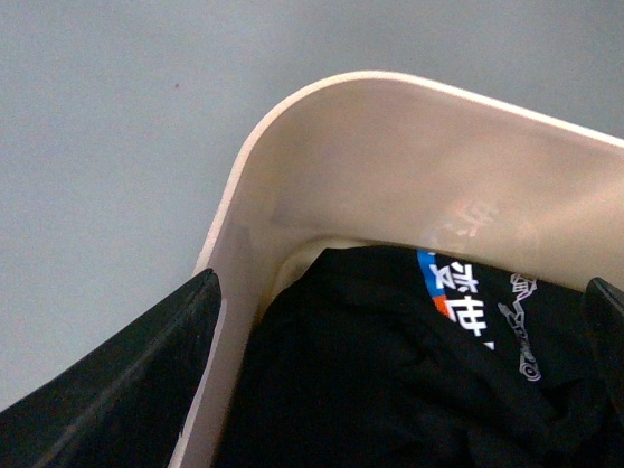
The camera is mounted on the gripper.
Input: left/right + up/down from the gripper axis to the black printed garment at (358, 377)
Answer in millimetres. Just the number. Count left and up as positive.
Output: +9, -168
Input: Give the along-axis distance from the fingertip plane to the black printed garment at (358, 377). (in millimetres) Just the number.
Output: 111
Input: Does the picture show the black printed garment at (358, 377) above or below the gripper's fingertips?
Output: Below
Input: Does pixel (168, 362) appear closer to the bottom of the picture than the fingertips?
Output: Yes
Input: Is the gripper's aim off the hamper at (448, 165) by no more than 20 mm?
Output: No
